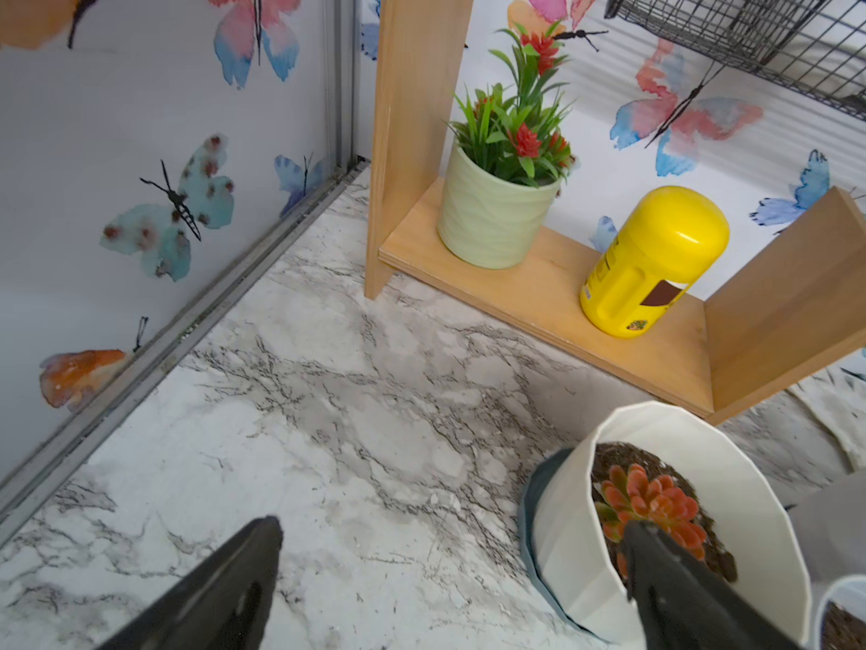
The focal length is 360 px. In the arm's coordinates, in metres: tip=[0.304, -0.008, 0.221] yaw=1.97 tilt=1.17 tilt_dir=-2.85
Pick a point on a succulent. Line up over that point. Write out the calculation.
Succulent: at (652, 504)
Spot straight below the gripper: (378, 610)
Offset right in the picture ≈ 0.153 m
Offset up in the picture ≈ 0.045 m
Picture right, in the arm's axes = (cos(yaw), sin(yaw)) = (cos(1.97), sin(1.97)) = (-0.389, 0.921)
Picture up, in the arm's axes = (-sin(yaw), cos(yaw)) = (-0.921, -0.389)
Move = offset right · picture right + offset up · picture up = 0.153 · (-0.389, 0.921) + 0.045 · (-0.921, -0.389) = (-0.101, 0.123) m
Goal = tip + move = (0.304, -0.008) + (-0.101, 0.123) = (0.203, 0.115) m
Distance to move = √((-0.101)² + 0.123²) = 0.159 m
Lined up before the move (within 0.02 m)? 0.159 ≥ 0.02, so no
